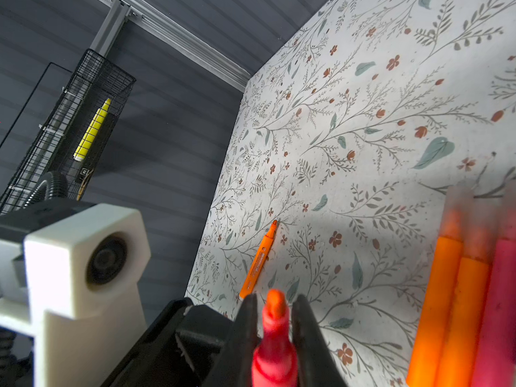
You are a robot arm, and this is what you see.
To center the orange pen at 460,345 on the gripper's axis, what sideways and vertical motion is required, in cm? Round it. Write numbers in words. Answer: eleven centimetres to the right; six centimetres down
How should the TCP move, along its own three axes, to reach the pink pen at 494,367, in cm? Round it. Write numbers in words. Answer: twelve centimetres to the right; five centimetres down; zero centimetres forward
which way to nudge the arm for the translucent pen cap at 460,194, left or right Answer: right
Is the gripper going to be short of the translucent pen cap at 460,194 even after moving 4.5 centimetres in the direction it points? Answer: yes
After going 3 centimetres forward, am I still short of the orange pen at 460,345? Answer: no
